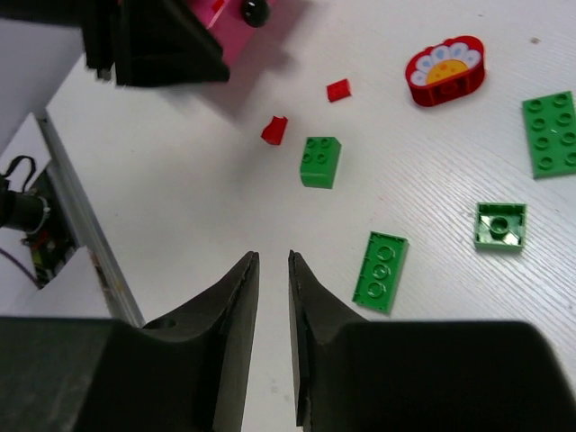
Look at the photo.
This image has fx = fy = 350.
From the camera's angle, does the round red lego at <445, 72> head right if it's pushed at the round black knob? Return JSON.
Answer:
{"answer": "no"}
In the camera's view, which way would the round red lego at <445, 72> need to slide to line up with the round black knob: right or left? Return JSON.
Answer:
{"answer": "left"}
